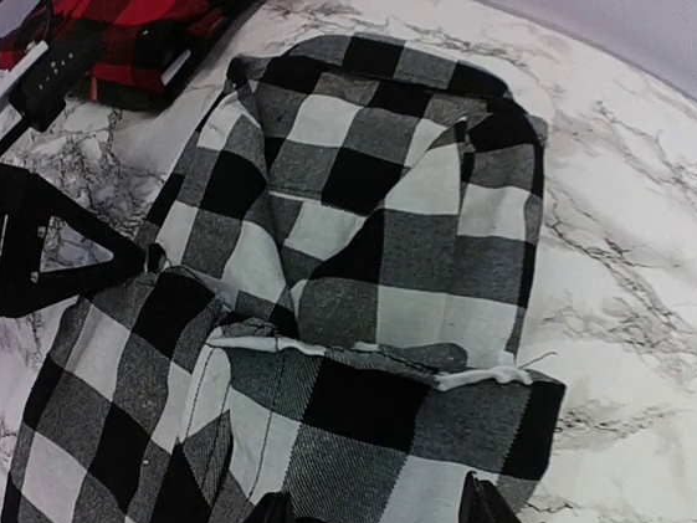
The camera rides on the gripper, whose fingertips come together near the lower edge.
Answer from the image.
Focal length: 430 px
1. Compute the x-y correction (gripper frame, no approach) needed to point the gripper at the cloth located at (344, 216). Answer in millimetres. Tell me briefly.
The gripper should go 11 millimetres left and 22 millimetres up.
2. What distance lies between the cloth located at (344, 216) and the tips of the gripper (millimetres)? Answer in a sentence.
The gap between the jaw tips and the cloth located at (344, 216) is about 176 millimetres.
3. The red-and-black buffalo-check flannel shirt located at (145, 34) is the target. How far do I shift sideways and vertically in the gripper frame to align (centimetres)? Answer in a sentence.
It's 15.1 centimetres left and 14.8 centimetres up in the gripper's frame.
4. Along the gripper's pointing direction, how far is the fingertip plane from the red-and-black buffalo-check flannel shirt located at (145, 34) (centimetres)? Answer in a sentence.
The red-and-black buffalo-check flannel shirt located at (145, 34) lies ahead of the gripper tips, along the gripper axis, by 22.7 centimetres.
